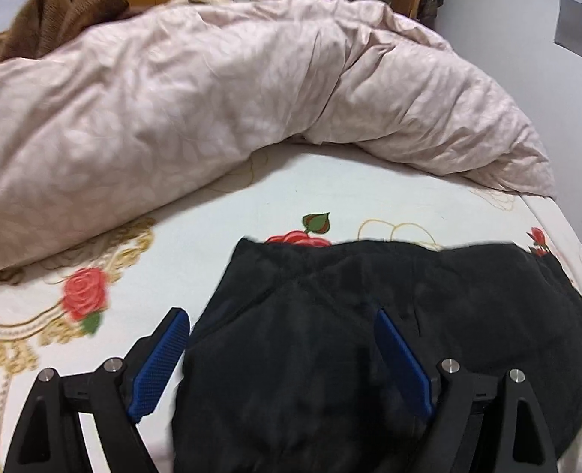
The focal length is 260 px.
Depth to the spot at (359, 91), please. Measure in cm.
36.5 centimetres
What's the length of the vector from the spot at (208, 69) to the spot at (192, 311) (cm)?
24.7 centimetres
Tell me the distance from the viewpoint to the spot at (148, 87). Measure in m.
0.209 metres
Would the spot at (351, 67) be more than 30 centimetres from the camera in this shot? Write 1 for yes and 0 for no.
1
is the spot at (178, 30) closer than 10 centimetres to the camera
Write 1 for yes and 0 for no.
0
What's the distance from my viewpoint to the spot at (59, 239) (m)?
0.207 metres
